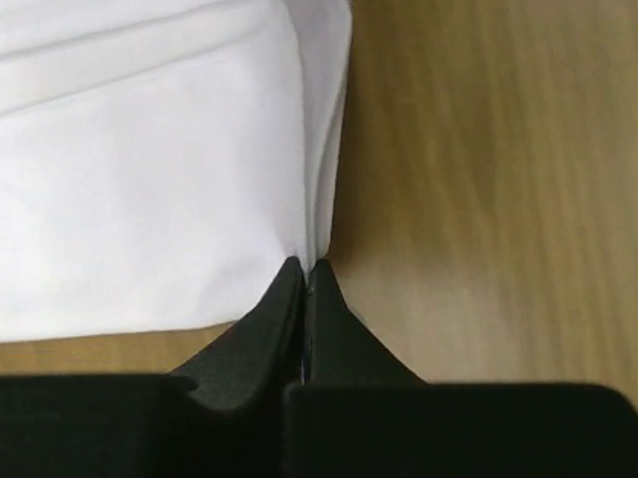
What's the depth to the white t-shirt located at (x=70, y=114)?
25.7 cm
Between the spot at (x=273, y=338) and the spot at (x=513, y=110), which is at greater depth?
The spot at (x=513, y=110)
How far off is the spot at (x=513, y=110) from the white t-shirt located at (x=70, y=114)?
18.4 cm
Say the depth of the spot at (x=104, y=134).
25.4 cm
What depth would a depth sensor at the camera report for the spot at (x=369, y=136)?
22.2 cm
